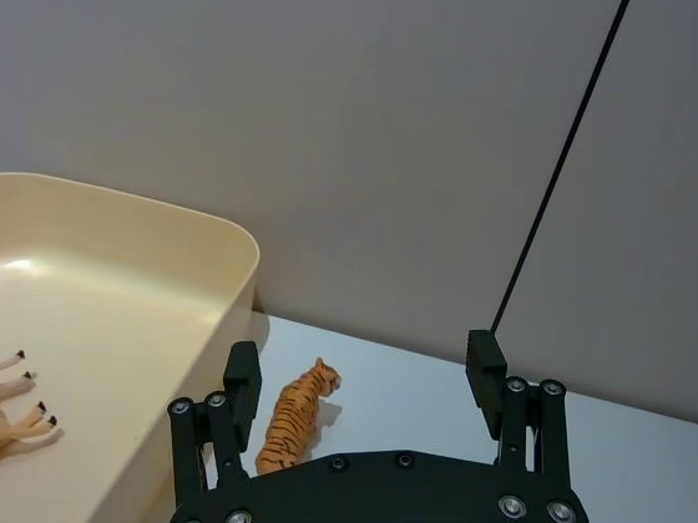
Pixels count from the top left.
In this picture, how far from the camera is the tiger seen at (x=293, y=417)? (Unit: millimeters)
about 273 millimeters

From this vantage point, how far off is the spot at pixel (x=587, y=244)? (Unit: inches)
about 12.3 inches

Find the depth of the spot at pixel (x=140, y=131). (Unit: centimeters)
about 34.3 centimeters

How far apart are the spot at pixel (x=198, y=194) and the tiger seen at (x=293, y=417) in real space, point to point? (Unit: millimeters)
about 182 millimeters

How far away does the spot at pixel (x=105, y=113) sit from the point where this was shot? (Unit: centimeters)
about 34.1 centimeters

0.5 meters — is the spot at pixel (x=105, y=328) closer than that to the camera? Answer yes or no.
yes

